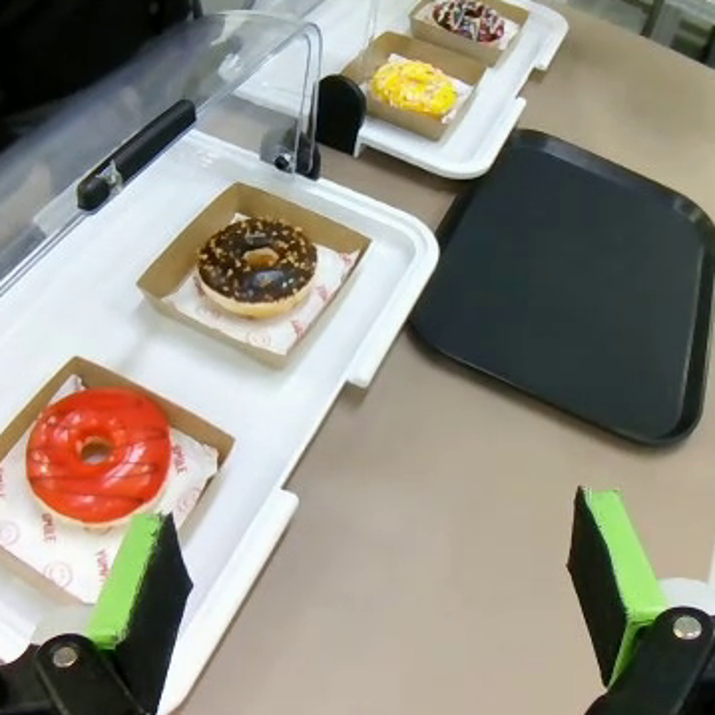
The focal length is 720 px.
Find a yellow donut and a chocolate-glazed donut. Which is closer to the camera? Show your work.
Yellow donut: at (413, 86), depth ≈ 71.5 cm
Chocolate-glazed donut: at (259, 261), depth ≈ 53.9 cm
Depths: 53.9 < 71.5
Closer: chocolate-glazed donut
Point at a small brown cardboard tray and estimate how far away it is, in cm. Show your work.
Position in the image: (166, 275)
Opposite edges: (182, 233), (332, 308)
Size in pixels = √((332 − 182)² + (308 − 233)²) = 168 px
Real size ≈ 13.2 cm
Depth = focal length × real size / size in pixels = 720 × 13.2 / 168 = 56.6 cm
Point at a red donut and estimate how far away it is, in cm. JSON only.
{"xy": [100, 449], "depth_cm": 42.0}
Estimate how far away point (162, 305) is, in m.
0.507
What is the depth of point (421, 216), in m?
0.643
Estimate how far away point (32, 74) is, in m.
0.603
